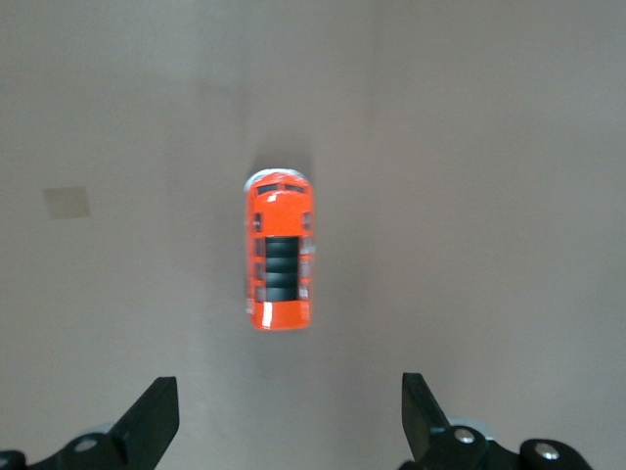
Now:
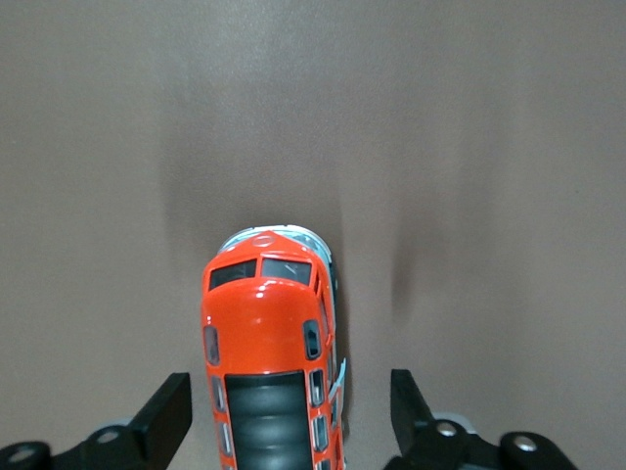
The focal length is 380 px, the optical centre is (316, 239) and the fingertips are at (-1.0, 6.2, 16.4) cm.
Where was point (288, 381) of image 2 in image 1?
[293, 241]
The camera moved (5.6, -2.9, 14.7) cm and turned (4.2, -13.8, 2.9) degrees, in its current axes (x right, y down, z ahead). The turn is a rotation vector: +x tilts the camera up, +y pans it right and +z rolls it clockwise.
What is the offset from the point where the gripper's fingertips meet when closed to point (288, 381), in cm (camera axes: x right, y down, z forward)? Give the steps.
In image 1: (293, 241)
Lens distortion: small
Without the rotation = (293, 241) rotated by (-4.2, 13.8, -2.9) degrees = (386, 268)
Disparity in y = 268 − 381 = -113 px
Pixels from centre = 268 − 239 = 29 px
Depth = (focal length × move down − pixels from centre × move ahead) ÷ disparity = (380 × (-2.9) − 29 × 14.7) ÷ (-113) = (-1102 − 426.3) ÷ (-113) = -1528.3 ÷ (-113) = 13.5 cm
Right of the camera = (x − centre x) × depth ÷ focal length = (288 − 316) × 13.5 ÷ 380 = -1.0 cm
Down from the camera = (y − centre y) × depth ÷ focal length = (381 − 239) × 13.5 ÷ 380 = 5.0 cm
Offset = (right, down, depth) − fingertips = (-1.0, 5.0, 13.5) − (-1.0, 6.2, 16.4) = (0.0, -1.2, -2.9) cm
Between the fingers? maybe
